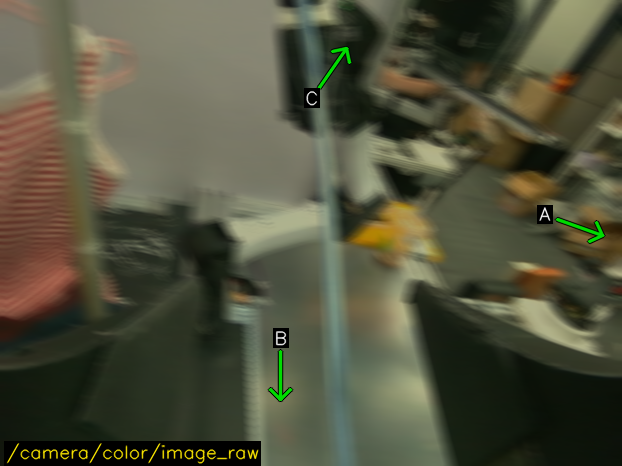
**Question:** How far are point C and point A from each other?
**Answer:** 4.03 m

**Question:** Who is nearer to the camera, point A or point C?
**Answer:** Point C

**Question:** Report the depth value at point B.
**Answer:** 0.57 m

